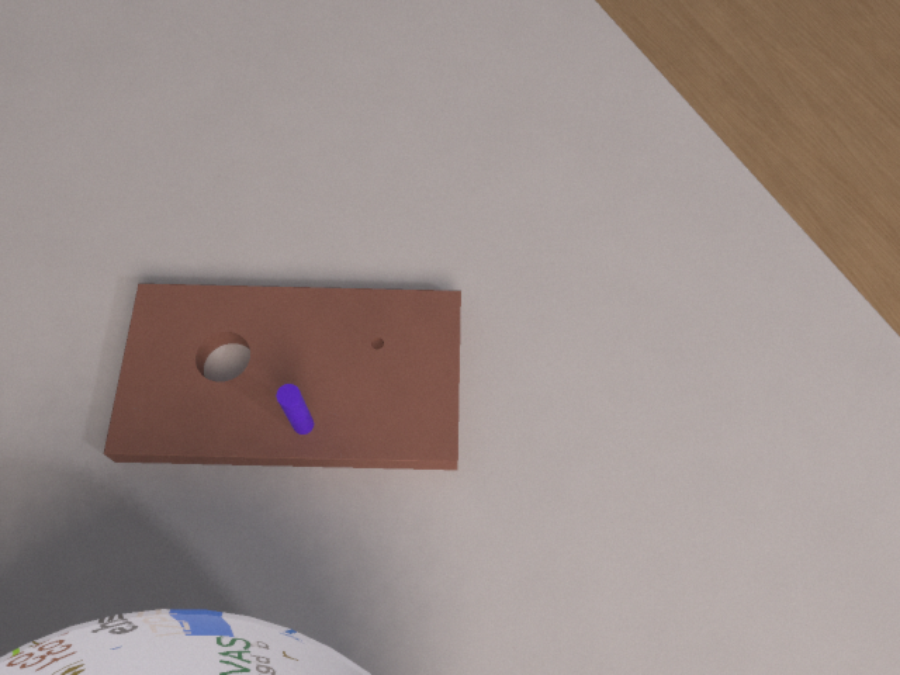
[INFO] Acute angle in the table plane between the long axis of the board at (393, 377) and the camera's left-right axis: 1°
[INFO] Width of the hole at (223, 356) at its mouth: 3.0 centimetres
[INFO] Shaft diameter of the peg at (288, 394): 1.1 centimetres
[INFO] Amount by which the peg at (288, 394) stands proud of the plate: 4.5 centimetres
